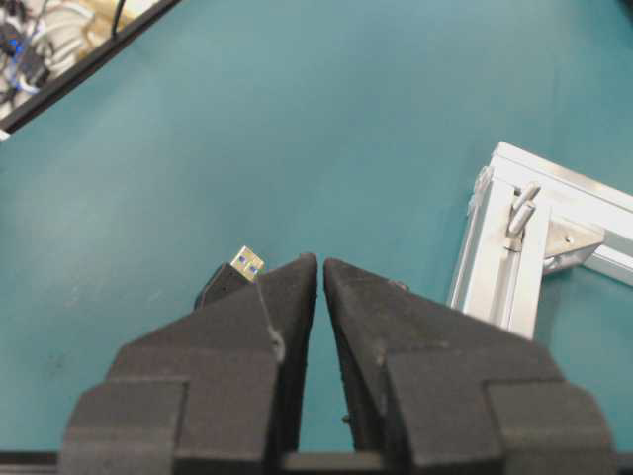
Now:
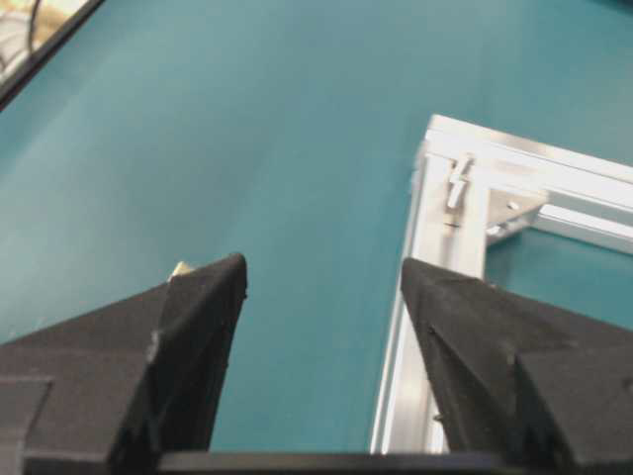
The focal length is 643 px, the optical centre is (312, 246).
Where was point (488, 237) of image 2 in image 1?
[543, 267]
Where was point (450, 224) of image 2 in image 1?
[509, 248]
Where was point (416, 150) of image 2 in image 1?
[478, 176]
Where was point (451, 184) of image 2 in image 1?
[514, 210]
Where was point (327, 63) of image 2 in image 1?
[394, 81]
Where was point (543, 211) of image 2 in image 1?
[596, 249]
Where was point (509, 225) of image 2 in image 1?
[563, 258]
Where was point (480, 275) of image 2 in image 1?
[536, 302]
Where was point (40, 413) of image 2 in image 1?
on the gripper
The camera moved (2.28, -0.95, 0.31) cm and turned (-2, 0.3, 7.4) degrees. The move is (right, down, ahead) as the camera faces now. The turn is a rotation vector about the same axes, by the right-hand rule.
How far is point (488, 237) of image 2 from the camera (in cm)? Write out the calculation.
Match in image 1: (543, 267)
Lens distortion: small
Without the rotation = (543, 267) rotated by (2, -0.3, -7.4) degrees = (539, 215)
Disparity in x = 539 - 488 = 51 px
Pixels from centre = 539 - 312 = 227 px
Depth = (focal length × move right - pixels from centre × move ahead) / disparity = (643 × 2.28 - 227 × 0.31) / 51 = (1466.04 - 70.37) / 51 = 1395.67 / 51 = 27.4 cm
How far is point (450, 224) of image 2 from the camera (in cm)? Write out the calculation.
Match in image 1: (509, 248)
Lens distortion: small
Without the rotation = (509, 248) rotated by (2, -0.3, -7.4) degrees = (503, 200)
Disparity in x = 503 - 450 = 53 px
Pixels from centre = 503 - 312 = 191 px
Depth = (focal length × move right - pixels from centre × move ahead) / disparity = (643 × 2.28 - 191 × 0.31) / 53 = (1466.04 - 59.21) / 53 = 1406.83 / 53 = 26.5 cm
